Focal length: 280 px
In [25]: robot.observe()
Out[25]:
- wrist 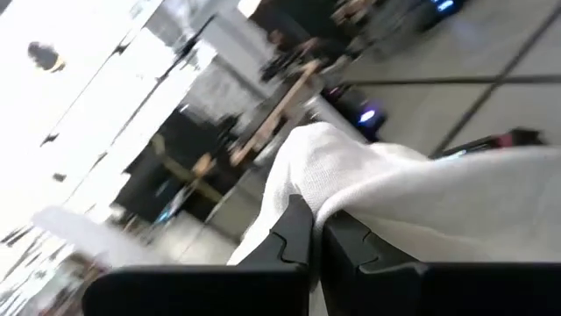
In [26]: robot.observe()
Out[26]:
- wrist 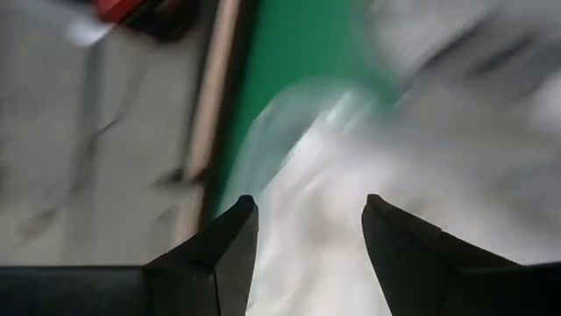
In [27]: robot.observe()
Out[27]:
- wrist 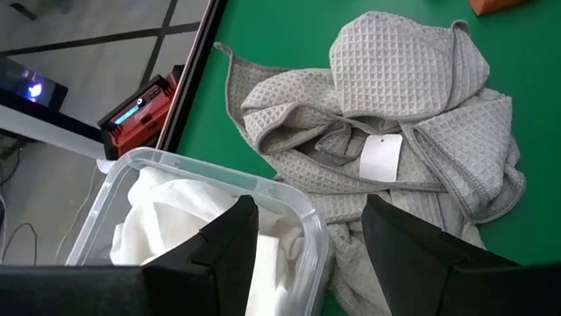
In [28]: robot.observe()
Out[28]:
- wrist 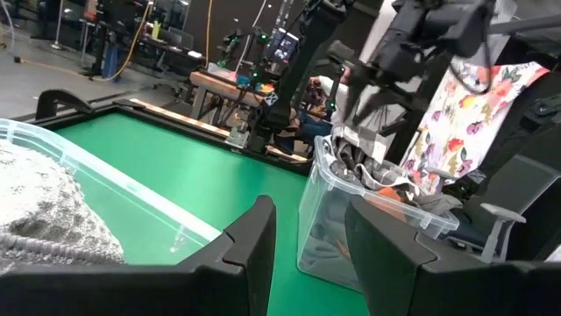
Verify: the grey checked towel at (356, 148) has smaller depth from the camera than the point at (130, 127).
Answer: Yes.
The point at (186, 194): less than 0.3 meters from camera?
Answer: No.
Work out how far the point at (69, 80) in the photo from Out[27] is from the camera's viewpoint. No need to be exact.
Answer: 2.3 meters.
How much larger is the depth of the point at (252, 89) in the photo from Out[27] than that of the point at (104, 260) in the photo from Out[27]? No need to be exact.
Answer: 0.1 meters.
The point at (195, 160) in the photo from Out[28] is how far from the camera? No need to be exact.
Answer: 0.7 meters.
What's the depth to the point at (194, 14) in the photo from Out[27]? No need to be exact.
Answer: 2.0 meters.
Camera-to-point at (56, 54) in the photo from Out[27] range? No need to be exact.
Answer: 2.5 meters.
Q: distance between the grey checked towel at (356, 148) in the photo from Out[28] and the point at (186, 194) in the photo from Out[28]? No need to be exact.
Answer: 0.3 meters.
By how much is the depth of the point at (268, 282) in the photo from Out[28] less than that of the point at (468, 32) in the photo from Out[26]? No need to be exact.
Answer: 0.1 meters.
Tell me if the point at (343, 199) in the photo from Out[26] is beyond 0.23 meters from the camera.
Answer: Yes.
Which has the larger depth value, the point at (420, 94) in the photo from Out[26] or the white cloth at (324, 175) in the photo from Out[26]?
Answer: The white cloth at (324, 175) in the photo from Out[26].
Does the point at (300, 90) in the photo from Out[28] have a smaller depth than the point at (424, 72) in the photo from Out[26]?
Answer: No.
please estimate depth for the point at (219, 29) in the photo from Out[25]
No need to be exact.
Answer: 3.4 meters.
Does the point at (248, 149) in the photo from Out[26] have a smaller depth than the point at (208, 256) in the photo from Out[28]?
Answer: No.
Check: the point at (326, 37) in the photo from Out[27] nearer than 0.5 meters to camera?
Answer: Yes.
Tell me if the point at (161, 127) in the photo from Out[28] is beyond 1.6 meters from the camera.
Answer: No.
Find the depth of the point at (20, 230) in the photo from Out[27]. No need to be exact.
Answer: 2.0 meters.
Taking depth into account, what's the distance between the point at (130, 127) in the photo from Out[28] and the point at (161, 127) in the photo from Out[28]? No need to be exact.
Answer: 0.1 meters.
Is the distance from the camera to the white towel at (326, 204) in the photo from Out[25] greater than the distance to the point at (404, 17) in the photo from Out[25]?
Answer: No.
